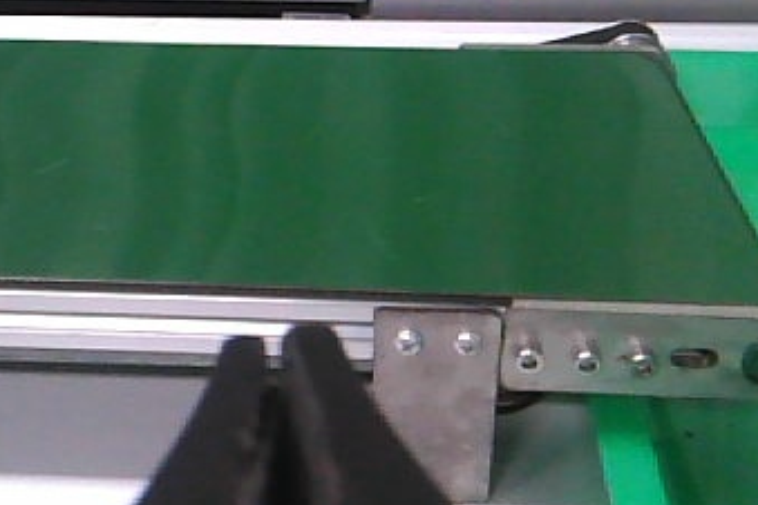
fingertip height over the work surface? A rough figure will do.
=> 7 inches
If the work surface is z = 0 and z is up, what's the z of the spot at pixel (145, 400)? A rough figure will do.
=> 0 inches
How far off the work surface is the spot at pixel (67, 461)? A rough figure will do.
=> 0 inches
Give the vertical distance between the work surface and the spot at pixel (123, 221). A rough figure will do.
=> 3 inches
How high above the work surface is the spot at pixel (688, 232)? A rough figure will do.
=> 3 inches
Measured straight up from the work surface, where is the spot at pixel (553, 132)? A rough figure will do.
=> 3 inches
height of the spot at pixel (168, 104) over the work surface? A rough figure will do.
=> 3 inches
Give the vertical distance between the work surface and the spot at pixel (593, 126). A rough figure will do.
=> 3 inches
